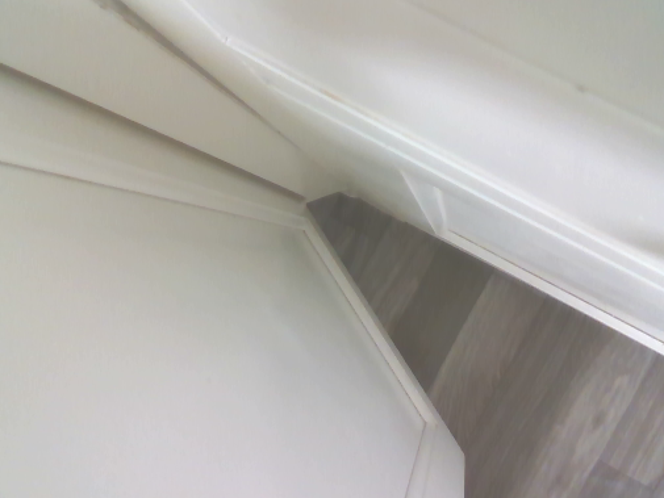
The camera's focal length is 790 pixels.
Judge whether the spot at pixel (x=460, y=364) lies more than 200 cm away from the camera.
No
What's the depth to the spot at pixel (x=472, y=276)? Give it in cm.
91.0 cm
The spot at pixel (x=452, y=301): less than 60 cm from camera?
No
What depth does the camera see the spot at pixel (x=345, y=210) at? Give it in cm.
93.3 cm
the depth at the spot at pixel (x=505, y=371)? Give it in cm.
90.6 cm
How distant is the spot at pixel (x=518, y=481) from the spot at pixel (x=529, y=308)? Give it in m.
0.196 m
